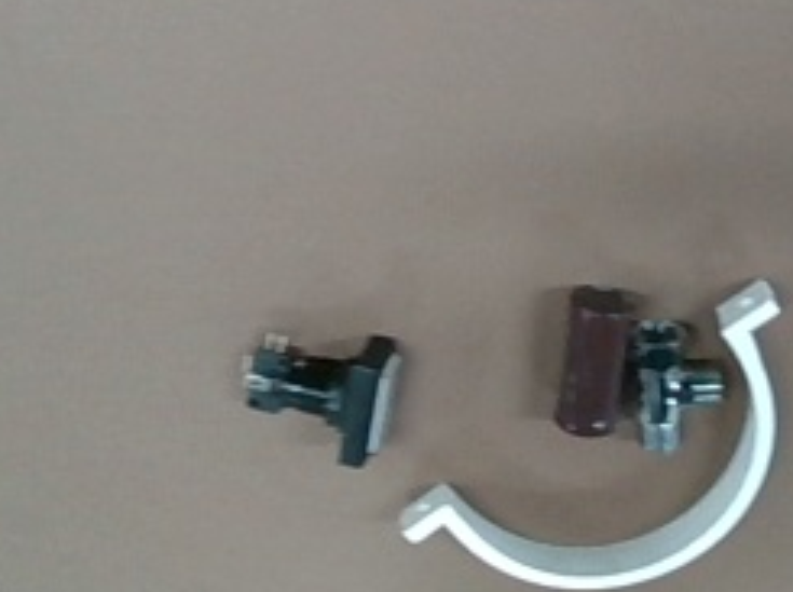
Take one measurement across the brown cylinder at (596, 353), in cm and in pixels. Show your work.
True span ≈ 6.6 cm
Endpoints: (586, 436), (605, 288)
Span in pixels = √((605 − 586)² + (436 − 288)²) = 149 px
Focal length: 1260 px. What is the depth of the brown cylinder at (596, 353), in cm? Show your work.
Depth = focal length × true span / span in pixels = 1260 × 6.6 / 149 = 55.8 cm
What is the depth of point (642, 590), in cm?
60.9
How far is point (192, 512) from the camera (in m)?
0.588
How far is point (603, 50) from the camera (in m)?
0.523
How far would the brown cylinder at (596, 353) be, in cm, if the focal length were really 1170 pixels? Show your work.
Depth = focal length × true span / span in pixels = 1170 × 6.6 / 149 = 51.8 cm
